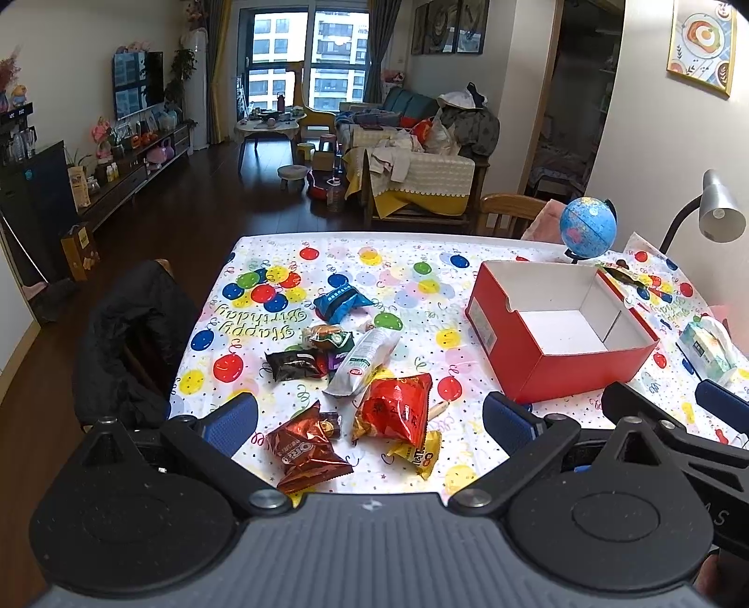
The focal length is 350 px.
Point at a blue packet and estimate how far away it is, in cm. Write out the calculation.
Location: (334, 305)
Edges: (320, 314), (360, 293)
Span in the image = √((360 − 320)² + (314 − 293)²) = 45 px
Physical span ≈ 7.3 cm
Distance = focal length × physical span ÷ span in the image = 350 × 7.3 ÷ 45 = 56.8 cm
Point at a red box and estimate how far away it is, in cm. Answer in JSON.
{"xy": [557, 332], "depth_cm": 58.5}
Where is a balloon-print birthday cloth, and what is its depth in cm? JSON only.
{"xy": [417, 279], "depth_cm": 66.8}
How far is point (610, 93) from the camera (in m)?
2.228
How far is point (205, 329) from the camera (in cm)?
51.1
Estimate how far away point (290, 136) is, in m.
3.103
